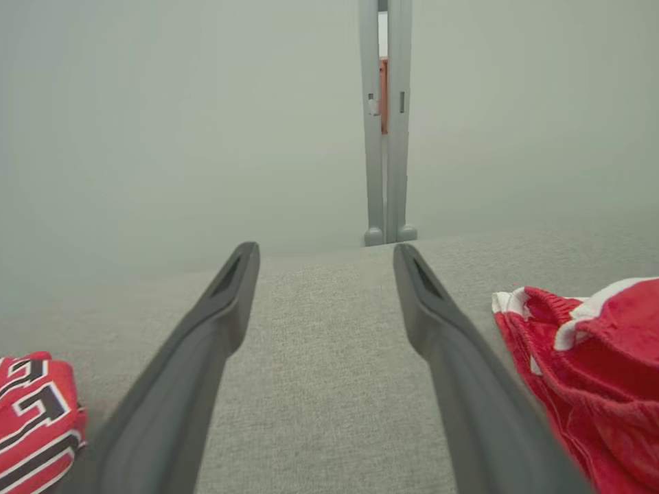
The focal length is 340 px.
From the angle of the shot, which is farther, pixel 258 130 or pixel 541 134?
pixel 541 134

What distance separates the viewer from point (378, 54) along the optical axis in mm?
549

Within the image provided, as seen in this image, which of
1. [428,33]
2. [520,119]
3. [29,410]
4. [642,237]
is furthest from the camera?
[520,119]

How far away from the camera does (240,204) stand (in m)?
0.64

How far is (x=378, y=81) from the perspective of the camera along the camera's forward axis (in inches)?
22.36

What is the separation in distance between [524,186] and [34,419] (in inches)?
31.01

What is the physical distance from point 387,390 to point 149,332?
205 millimetres

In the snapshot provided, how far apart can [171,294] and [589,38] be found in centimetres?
77.3

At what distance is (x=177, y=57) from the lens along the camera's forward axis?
51.1cm

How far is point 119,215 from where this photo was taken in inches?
24.22

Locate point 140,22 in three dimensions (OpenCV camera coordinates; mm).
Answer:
(-287, -342, 480)

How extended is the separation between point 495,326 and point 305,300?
15.2cm

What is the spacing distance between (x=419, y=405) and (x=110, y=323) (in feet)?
0.91

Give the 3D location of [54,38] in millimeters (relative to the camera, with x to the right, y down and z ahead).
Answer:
(-420, -319, 472)

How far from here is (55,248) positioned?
0.63 meters

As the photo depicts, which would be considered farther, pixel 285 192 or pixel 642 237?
pixel 285 192

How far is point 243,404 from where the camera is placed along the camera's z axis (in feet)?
0.70

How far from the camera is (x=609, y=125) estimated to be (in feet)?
2.14

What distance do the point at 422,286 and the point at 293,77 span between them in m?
0.55

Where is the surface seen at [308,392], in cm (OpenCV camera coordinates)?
(-1.3, 9.3, 21.7)

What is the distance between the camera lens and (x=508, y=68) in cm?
57.7

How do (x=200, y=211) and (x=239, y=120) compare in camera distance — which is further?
(x=200, y=211)

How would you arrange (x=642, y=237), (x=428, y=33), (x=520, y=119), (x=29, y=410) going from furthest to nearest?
(x=520, y=119), (x=428, y=33), (x=642, y=237), (x=29, y=410)
